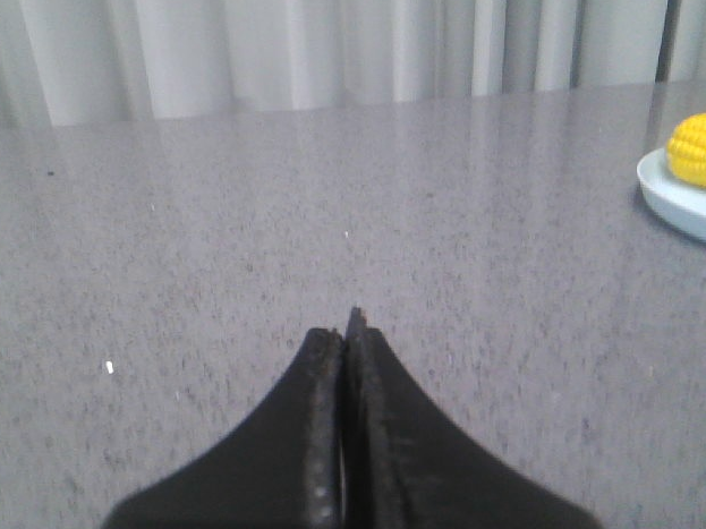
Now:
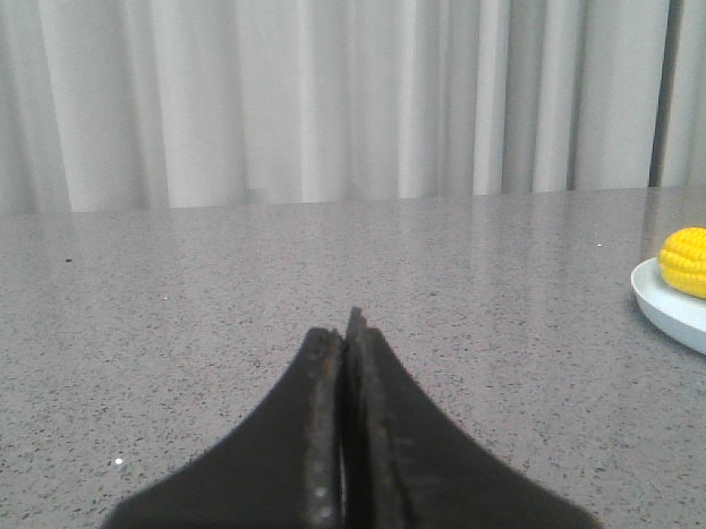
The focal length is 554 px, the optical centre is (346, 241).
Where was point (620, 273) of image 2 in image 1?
[624, 167]
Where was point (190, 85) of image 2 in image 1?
out of view
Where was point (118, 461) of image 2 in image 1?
[108, 364]
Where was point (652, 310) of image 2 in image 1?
[657, 202]
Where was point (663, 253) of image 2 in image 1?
[672, 142]
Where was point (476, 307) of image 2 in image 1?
[475, 206]
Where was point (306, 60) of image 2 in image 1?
out of view
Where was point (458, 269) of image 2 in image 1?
[456, 169]
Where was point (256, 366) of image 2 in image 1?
[248, 270]
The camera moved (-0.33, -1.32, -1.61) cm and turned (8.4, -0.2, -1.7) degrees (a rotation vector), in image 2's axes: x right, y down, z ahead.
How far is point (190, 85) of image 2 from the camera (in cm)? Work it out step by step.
Match in image 1: out of view, so can't triangulate
Depth ~ 70.3 cm
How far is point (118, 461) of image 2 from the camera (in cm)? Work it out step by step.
Match in image 1: (108, 364)
Lens distortion: small
Without the rotation = (108, 364) rotated by (-8.4, 0.2, 1.7) degrees = (95, 445)
Disparity in x = 95 - 118 = -23 px
Pixels from centre = 95 - 346 = -251 px
Depth = (focal length * move right - pixels from centre * move ahead) / disparity = (554 * (-0.33) - (-251) * (-1.61)) / (-23) = (-182.82 - 404.11) / (-23) = -586.93 / (-23) = 25.5 cm
